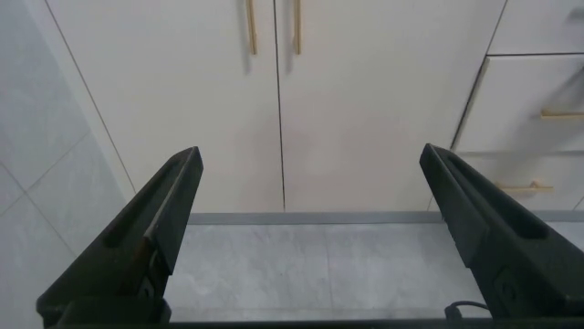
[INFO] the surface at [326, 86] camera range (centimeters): 63.0
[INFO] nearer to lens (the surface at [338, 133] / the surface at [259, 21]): surface at [259, 21]
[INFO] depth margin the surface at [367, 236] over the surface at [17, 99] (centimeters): 43.1
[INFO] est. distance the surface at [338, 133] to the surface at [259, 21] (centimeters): 30.1
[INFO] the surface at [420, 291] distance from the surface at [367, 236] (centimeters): 21.0
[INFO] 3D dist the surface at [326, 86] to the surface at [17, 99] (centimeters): 56.2
